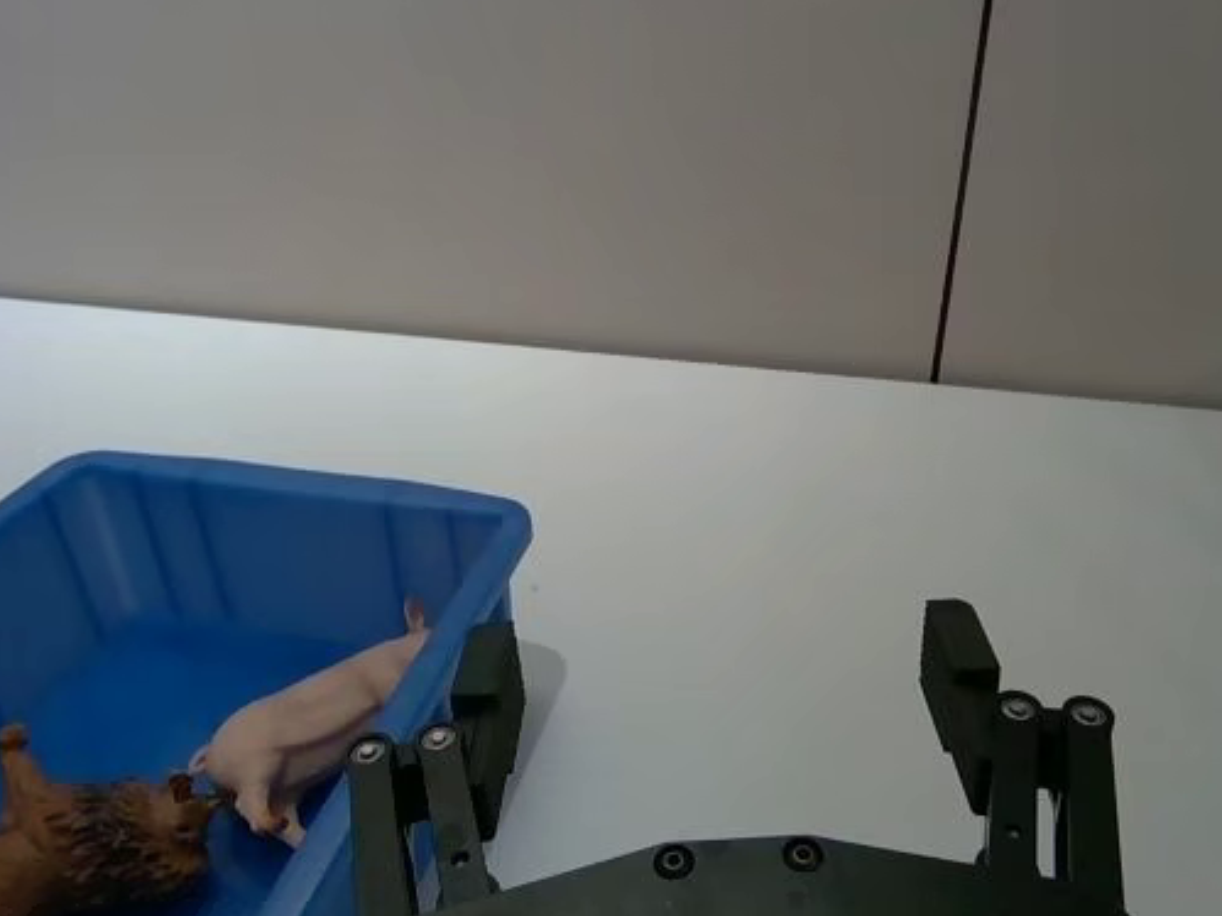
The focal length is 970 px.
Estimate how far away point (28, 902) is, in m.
0.250
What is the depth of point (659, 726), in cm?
33.9
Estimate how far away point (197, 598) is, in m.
0.366
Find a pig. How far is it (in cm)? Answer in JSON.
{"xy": [287, 740], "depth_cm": 28.8}
